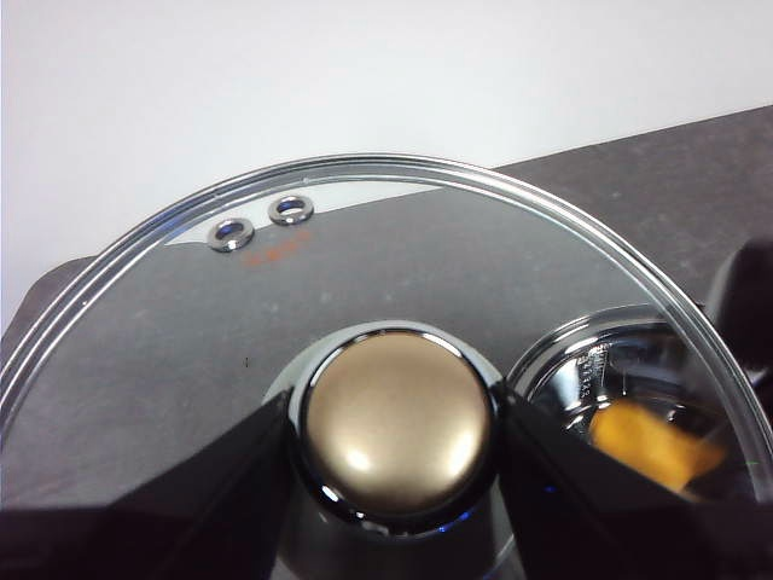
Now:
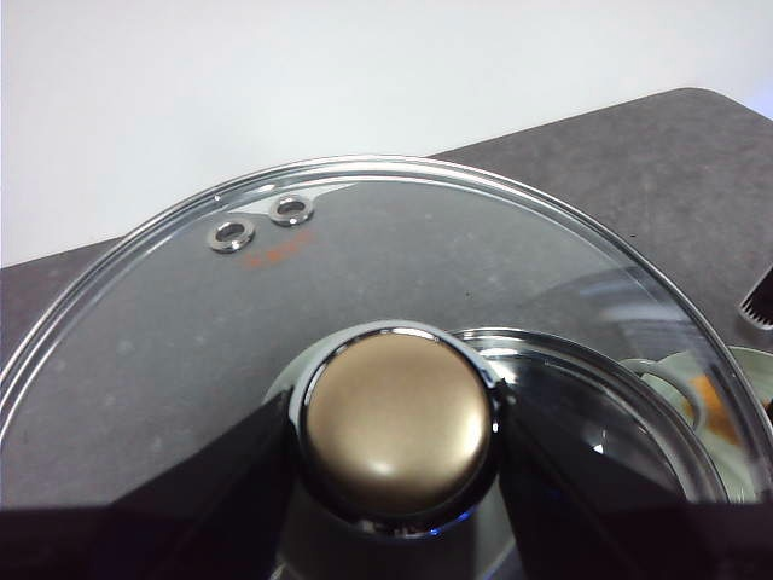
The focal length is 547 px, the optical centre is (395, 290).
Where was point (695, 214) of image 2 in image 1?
out of view
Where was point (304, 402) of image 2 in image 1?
moved
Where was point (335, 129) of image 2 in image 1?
[523, 112]
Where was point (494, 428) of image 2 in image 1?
moved
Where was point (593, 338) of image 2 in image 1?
out of view
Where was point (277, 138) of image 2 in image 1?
[466, 120]
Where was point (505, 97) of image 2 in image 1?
[710, 78]
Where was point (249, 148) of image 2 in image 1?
[440, 129]
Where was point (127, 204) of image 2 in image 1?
hidden
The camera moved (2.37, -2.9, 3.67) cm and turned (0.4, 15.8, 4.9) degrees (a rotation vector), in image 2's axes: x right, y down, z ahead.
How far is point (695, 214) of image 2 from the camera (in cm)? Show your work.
Match in image 1: out of view, so can't triangulate
Depth by eye ≈ 74.2 cm
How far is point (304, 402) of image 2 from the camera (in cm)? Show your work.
Match in image 1: it moved, so can't triangulate
Depth by eye ≈ 11.2 cm
